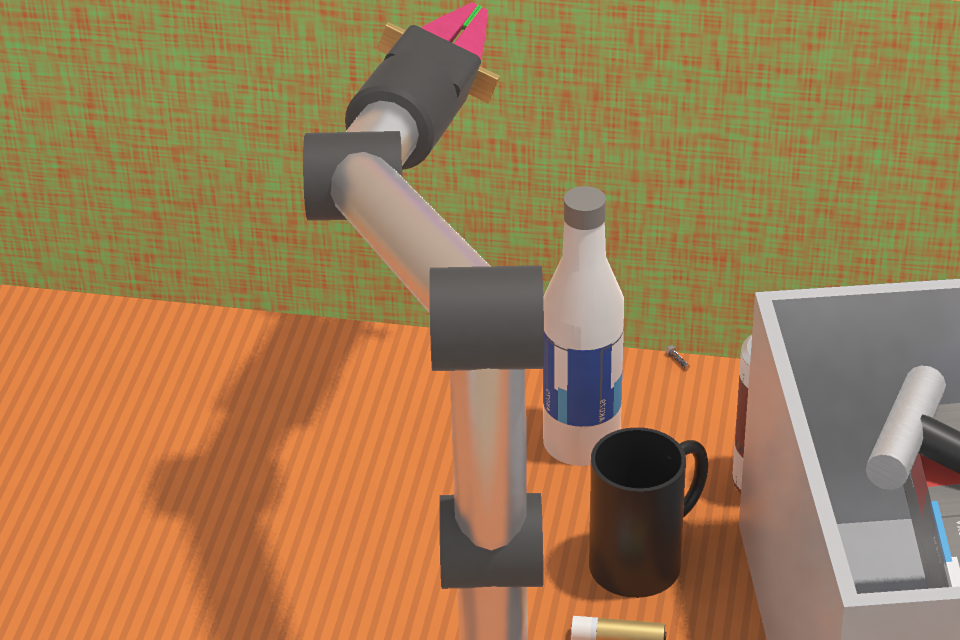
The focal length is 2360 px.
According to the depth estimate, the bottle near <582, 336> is 6 feet from the camera.
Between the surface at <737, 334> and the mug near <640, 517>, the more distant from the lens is the surface at <737, 334>.
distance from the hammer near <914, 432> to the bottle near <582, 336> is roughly 1 foot
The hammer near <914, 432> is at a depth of 5 feet.
